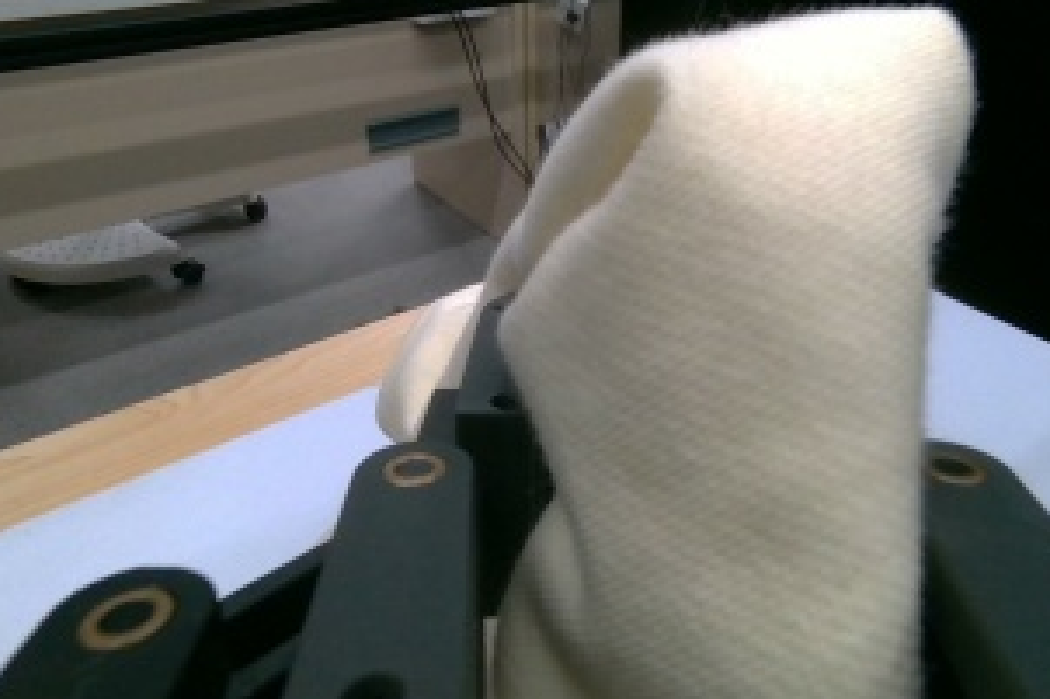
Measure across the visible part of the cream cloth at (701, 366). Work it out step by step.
True size ≈ 3.6 cm
Endpoints: (512, 366), (923, 366)
Size in the image = 923 - 512 = 411 px
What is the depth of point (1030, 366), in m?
0.495
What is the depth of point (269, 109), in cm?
141.5
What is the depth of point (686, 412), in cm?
6.2
